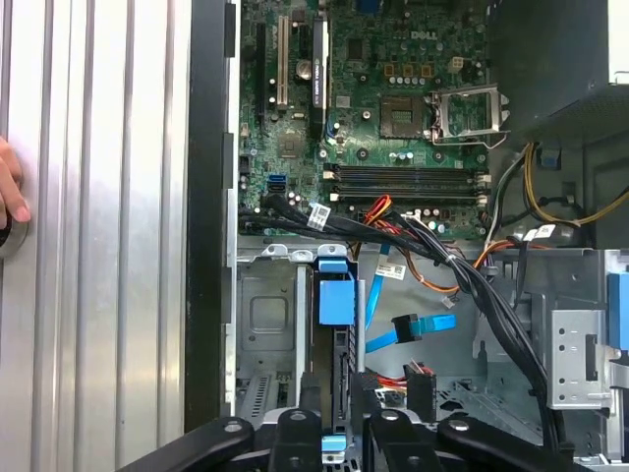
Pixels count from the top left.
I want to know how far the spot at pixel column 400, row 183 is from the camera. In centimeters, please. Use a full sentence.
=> The estimated depth of the spot at pixel column 400, row 183 from the camera is 37.3 cm.
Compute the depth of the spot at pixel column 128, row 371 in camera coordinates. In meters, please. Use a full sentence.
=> The estimated depth of the spot at pixel column 128, row 371 from the camera is 0.384 m.
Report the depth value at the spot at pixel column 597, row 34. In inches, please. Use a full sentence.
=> The distance between the lens and the spot at pixel column 597, row 34 is 10.2 in.
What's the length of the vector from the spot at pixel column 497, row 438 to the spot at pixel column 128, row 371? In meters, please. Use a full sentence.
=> A string stretched from the spot at pixel column 497, row 438 to the spot at pixel column 128, row 371 would measure 0.375 m.
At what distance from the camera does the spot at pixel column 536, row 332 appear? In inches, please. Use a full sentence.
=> The spot at pixel column 536, row 332 appears at a camera distance of 12.0 in.
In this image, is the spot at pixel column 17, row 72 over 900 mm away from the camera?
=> No.
